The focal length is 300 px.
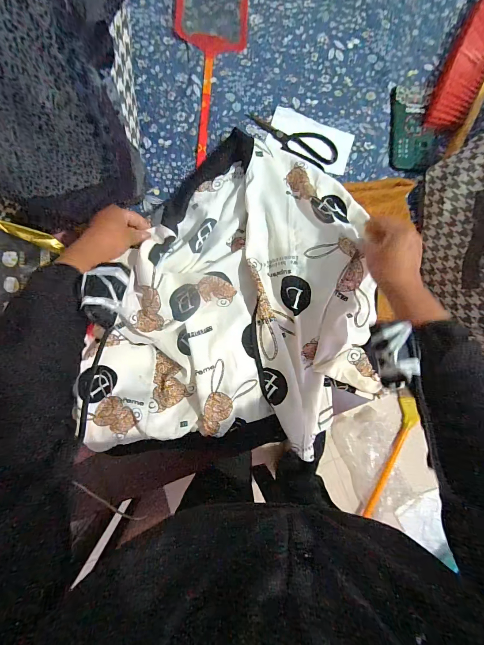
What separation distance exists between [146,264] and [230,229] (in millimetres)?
161

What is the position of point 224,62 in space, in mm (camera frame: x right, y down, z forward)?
(-31, -469, 543)

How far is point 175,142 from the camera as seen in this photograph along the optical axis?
20.50 inches

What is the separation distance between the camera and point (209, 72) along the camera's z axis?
0.535m

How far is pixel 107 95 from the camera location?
31.9 cm

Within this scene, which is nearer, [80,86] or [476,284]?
[80,86]

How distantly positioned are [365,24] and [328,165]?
0.294 m

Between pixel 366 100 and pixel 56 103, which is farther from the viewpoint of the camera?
pixel 366 100

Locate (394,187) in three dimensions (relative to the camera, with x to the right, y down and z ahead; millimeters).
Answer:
(256, -227, 506)

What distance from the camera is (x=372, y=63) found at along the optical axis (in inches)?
22.53

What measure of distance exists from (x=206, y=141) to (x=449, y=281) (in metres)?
0.465

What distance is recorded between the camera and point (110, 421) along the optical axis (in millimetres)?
446

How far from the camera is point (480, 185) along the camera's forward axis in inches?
18.00

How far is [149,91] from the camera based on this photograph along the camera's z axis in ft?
1.723

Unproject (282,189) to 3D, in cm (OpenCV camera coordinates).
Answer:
(6.7, -22.0, 49.7)

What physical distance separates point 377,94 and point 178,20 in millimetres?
383

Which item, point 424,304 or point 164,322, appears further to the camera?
point 164,322

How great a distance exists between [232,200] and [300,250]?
5.87 inches

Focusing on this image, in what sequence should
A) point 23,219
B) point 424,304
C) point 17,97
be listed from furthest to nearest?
point 23,219, point 424,304, point 17,97

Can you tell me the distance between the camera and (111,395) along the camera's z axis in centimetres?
46.1

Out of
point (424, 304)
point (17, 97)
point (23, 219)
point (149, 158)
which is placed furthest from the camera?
point (149, 158)

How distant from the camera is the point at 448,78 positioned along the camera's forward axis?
53.9 cm

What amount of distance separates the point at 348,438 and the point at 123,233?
3.782 ft
